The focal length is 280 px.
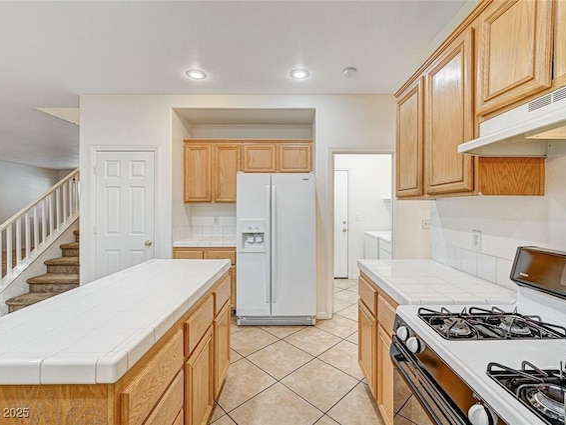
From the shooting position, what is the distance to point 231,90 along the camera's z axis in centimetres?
320

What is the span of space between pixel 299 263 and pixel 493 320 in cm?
215

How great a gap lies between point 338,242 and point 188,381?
4025mm

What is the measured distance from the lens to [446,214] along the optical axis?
2003mm

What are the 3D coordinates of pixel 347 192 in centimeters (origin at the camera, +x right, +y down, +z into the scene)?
(115, -35, 497)

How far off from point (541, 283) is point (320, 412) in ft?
4.82

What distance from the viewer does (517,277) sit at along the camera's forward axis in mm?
1199

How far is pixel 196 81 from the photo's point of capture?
2983mm

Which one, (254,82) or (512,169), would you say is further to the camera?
(254,82)

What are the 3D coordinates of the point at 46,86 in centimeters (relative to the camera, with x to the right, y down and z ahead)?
(-253, -135, 313)

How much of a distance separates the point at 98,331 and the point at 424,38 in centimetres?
277

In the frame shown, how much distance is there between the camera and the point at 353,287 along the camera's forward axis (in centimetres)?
457

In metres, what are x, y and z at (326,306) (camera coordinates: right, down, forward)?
(0.52, 1.10, 3.31)

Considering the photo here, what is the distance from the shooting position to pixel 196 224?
13.0 ft

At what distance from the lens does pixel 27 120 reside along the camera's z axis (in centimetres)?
426

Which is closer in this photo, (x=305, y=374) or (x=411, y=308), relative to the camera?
(x=411, y=308)

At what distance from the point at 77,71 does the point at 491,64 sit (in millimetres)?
3368

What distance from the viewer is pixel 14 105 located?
12.1 feet

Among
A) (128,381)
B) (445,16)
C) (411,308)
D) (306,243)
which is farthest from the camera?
(306,243)

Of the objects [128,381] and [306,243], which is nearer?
[128,381]

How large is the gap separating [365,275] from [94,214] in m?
3.13

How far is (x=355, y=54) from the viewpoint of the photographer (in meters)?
2.43

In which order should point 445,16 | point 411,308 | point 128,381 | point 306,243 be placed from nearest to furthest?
point 128,381 < point 411,308 < point 445,16 < point 306,243
